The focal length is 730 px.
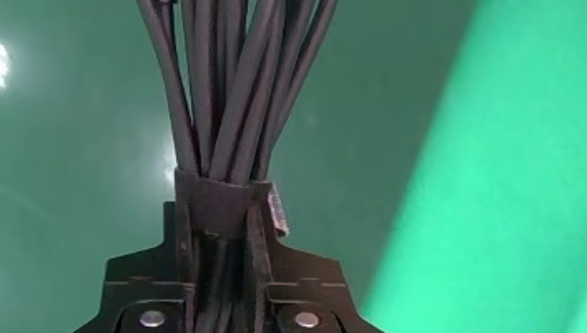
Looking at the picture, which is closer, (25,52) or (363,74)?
(363,74)

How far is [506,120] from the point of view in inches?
16.36

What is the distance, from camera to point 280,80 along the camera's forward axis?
0.153 metres

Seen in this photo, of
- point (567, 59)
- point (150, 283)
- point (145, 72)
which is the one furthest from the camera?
point (145, 72)

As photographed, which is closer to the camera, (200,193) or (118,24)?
(200,193)

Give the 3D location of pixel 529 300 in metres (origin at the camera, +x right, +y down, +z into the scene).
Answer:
(0.128, 0.075, 0.419)

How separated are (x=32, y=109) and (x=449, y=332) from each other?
0.406 m

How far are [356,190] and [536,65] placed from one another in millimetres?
124

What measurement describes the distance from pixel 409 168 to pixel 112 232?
0.271 meters

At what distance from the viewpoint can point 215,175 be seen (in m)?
0.154

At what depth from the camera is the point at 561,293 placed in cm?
41.0

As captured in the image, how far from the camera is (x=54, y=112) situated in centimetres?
61.4

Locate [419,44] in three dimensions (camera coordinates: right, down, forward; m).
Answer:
(0.070, -0.069, 0.435)

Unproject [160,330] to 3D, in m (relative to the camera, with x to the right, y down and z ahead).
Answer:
(-0.022, 0.027, 0.115)

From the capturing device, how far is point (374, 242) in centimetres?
46.0

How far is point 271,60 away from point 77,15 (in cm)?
48.3

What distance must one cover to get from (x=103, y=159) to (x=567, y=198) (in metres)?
0.354

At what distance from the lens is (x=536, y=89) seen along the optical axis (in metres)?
0.407

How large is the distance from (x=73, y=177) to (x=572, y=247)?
39.4 centimetres

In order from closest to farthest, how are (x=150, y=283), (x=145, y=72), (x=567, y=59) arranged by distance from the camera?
(x=150, y=283) < (x=567, y=59) < (x=145, y=72)

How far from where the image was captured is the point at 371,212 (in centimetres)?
45.9

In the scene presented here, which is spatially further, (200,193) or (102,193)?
(102,193)

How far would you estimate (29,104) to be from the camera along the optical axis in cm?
63.1
